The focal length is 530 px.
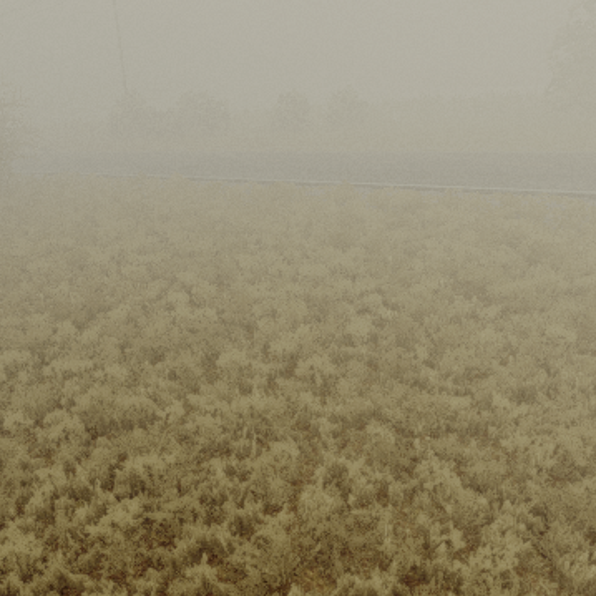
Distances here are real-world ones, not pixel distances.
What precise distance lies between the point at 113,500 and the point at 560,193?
56.5ft

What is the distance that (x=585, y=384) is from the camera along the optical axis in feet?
27.2

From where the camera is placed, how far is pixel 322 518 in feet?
19.2

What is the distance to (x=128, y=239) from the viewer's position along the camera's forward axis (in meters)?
14.9

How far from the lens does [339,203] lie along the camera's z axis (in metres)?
19.4

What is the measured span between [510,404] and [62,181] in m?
24.5

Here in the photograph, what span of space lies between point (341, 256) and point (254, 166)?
1390 cm

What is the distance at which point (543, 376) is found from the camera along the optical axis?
8446mm

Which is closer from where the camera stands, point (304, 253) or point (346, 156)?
point (304, 253)

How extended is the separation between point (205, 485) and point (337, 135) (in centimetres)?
3148

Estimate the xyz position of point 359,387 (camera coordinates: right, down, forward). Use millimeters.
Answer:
(898, 1401, 8378)

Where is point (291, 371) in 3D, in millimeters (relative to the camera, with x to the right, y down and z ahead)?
(-162, 1296, 9366)

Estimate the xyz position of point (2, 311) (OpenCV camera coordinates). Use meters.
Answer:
(-6.61, 0.28, 11.02)

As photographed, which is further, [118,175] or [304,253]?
[118,175]

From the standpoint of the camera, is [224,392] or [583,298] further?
[583,298]

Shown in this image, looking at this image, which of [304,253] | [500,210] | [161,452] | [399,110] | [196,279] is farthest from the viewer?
[399,110]

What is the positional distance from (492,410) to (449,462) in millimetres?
1725

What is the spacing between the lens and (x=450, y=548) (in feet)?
18.4

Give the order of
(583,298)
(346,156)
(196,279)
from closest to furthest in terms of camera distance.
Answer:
1. (583,298)
2. (196,279)
3. (346,156)

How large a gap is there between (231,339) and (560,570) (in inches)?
260

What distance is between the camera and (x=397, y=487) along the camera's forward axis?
6373mm

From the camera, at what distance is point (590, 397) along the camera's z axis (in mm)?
8174

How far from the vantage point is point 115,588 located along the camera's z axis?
5166 mm
